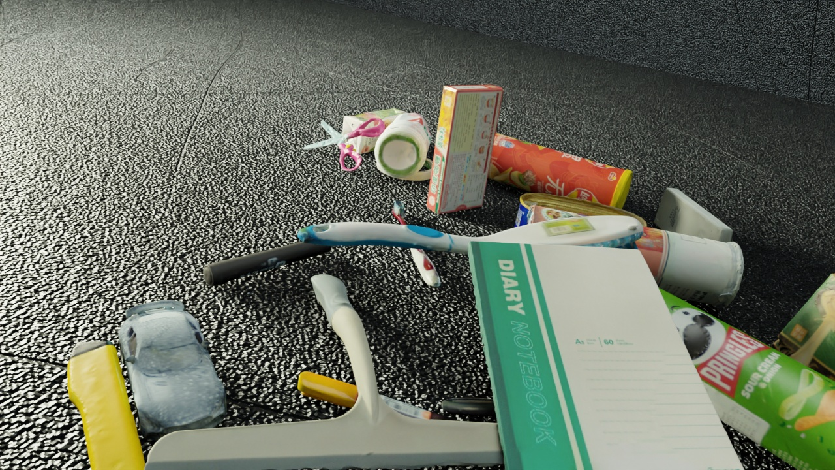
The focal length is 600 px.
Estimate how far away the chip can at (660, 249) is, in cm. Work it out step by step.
Edge pixels: (526, 223), (744, 265)
Actual span across the line of sight ≈ 23.6 cm
Span in pixels = sqrt((744 - 526)^2 + (265 - 223)^2) = 222 px
Distance = focal length * actual span / span in pixels = 600 * 23.6 / 222 = 63.8 cm
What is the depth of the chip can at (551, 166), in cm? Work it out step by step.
Edge pixels: (491, 156), (628, 194)
Actual span across the line of sight ≈ 20.1 cm
Span in pixels = sqrt((628 - 491)^2 + (194 - 156)^2) = 142 px
Distance = focal length * actual span / span in pixels = 600 * 20.1 / 142 = 84.9 cm
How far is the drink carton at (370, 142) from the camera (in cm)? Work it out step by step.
Edge pixels: (342, 122), (404, 112)
Actual span across the line of sight ≈ 9.9 cm
Span in pixels = sqrt((404 - 342)^2 + (122 - 112)^2) = 63 px
Distance = focal length * actual span / span in pixels = 600 * 9.9 / 63 = 94.3 cm
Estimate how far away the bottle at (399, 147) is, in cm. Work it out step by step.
Edge pixels: (404, 112), (404, 179)
Actual span across the line of sight ≈ 9.6 cm
Span in pixels = 179 - 112 = 67 px
Distance = focal length * actual span / span in pixels = 600 * 9.6 / 67 = 86.0 cm
